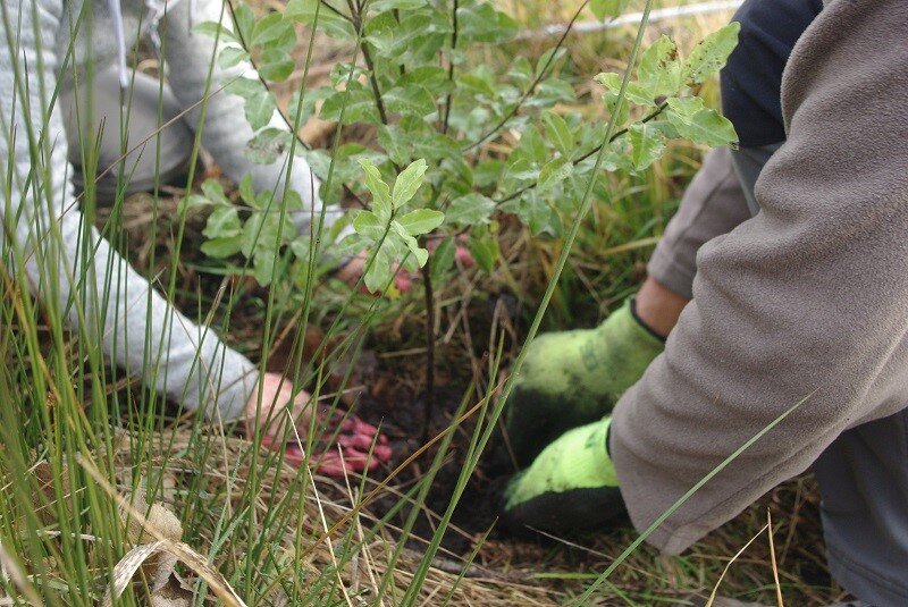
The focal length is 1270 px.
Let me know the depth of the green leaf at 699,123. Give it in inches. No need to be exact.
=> Looks like 33 inches.
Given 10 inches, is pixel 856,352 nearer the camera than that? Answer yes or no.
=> No
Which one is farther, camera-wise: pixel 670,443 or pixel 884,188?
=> Looks like pixel 670,443.
